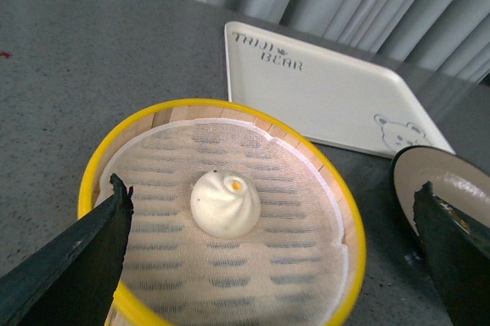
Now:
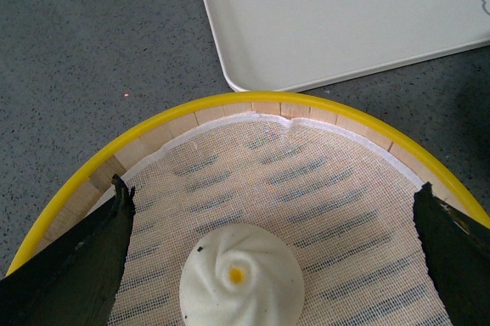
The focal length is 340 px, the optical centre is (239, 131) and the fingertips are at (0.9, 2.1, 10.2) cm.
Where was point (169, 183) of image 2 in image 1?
[188, 142]
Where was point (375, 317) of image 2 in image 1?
[288, 246]
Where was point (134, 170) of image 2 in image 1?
[173, 124]
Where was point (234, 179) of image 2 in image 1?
[228, 156]
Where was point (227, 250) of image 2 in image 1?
[232, 175]
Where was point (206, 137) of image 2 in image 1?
[219, 126]
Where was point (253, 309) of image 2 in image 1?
[239, 204]
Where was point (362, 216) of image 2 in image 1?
[293, 201]
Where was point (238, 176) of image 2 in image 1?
[230, 155]
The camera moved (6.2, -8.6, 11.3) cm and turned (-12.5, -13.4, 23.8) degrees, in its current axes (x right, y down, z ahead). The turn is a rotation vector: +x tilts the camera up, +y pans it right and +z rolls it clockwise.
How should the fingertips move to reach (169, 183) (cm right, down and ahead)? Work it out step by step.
In image 1: (188, 142)
Lens distortion: small
Without the rotation = (188, 142) rotated by (12.5, 13.4, -23.8) degrees = (259, 73)
Disparity in y = 73 − 183 = -110 px
Pixels from centre = 73 − 131 = -58 px
Depth = (focal length × move down − pixels from centre × move ahead) / disparity = (340 × (-8.6) − (-58) × 11.3) / (-110) = (-2924 − (-655.4)) / (-110) = -2268.6 / (-110) = 20.6 cm
Right of the camera = (x − centre x) × depth / focal length = (169 − 239) × 20.6 / 340 = -4.2 cm
Down from the camera = (y − centre y) × depth / focal length = (183 − 131) × 20.6 / 340 = 3.2 cm
Offset = (right, down, depth) − fingertips = (-4.2, 3.2, 20.6) − (0.9, 2.1, 10.2) = (-5.1, 1.1, 10.4) cm
Between the fingers? no
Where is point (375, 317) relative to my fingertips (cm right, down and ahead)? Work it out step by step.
In image 1: (288, 246)
Lens distortion: small
Without the rotation = (288, 246) rotated by (12.5, 13.4, -23.8) degrees = (397, 128)
Disparity in y = 128 − 317 = -189 px
Pixels from centre = 128 − 131 = -3 px
Depth = (focal length × move down − pixels from centre × move ahead) / disparity = (340 × (-8.6) − (-3) × 11.3) / (-189) = (-2924 − (-33.9)) / (-189) = -2890.1 / (-189) = 15.3 cm
Right of the camera = (x − centre x) × depth / focal length = (375 − 239) × 15.3 / 340 = 6.1 cm
Down from the camera = (y − centre y) × depth / focal length = (317 − 131) × 15.3 / 340 = 8.4 cm
Offset = (right, down, depth) − fingertips = (6.1, 8.4, 15.3) − (0.9, 2.1, 10.2) = (5.2, 6.3, 5.1) cm
Between the fingers? no
